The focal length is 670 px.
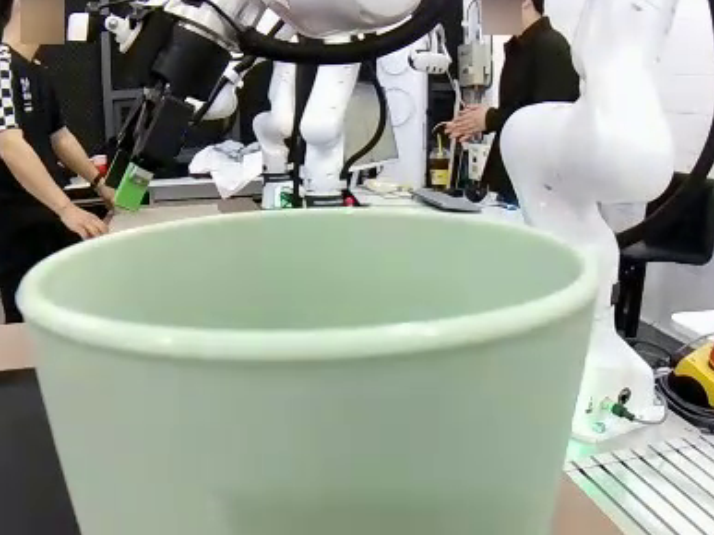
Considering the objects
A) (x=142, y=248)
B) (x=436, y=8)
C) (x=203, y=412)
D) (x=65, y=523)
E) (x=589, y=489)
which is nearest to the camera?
(x=203, y=412)

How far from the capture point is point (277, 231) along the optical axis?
5.22 inches

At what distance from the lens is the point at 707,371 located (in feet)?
2.778

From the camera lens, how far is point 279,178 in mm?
2603

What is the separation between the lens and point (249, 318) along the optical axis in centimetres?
13.3

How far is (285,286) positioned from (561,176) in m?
0.660

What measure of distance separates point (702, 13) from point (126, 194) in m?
3.172

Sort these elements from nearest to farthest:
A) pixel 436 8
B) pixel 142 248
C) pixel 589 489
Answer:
pixel 142 248 → pixel 436 8 → pixel 589 489

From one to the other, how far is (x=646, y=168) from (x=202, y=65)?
466 mm

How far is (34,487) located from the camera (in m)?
0.415

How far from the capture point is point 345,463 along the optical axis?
65 millimetres

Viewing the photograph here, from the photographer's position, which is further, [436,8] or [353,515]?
[436,8]

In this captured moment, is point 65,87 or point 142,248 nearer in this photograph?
point 142,248

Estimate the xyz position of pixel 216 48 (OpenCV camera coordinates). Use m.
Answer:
(-0.120, -0.194, 0.560)

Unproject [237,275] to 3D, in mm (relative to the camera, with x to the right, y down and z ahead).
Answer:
(-24, 1, 131)

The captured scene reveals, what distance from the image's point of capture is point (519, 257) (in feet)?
0.375

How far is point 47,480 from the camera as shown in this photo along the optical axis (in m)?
0.425

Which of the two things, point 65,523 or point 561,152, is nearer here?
point 65,523

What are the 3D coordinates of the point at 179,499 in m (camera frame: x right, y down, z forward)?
(-0.019, 0.025, 0.067)

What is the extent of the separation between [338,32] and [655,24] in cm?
40.1

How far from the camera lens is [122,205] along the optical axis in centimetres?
54.4

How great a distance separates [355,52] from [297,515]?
520mm

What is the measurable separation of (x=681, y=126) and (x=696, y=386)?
104.26 inches
